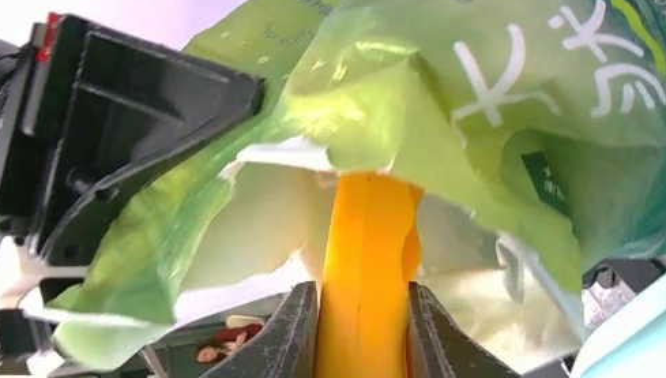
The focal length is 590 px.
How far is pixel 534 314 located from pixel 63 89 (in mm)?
198

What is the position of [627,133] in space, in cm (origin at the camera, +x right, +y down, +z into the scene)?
(8.2, -1.6, 15.9)

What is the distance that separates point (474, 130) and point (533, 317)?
0.052 meters

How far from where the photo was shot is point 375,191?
0.151 meters

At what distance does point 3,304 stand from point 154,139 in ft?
0.379

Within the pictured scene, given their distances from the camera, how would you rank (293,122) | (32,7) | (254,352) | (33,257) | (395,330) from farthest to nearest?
(32,7)
(33,257)
(293,122)
(395,330)
(254,352)

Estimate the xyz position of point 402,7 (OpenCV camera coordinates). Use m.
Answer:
(0.019, -0.048, 0.160)

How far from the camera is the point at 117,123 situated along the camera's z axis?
0.249 m

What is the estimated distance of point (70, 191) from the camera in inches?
9.92

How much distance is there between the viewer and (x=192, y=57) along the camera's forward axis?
0.740 ft

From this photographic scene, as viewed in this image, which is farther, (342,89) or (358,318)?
(342,89)

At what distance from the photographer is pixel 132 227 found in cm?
24.9

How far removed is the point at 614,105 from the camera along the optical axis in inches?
6.18

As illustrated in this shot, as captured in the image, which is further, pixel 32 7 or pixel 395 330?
pixel 32 7

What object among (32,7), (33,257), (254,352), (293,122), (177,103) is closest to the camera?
(254,352)

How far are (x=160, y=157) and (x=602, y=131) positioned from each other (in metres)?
0.158

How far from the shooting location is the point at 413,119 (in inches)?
5.42

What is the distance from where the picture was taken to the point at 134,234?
0.813 ft

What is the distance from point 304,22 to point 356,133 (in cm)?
10.3

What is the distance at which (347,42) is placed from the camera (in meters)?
0.153

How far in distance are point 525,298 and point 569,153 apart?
43 mm

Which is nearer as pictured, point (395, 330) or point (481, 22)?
point (395, 330)

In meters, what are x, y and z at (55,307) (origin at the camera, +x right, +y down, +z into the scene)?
(-0.123, 0.053, 0.264)
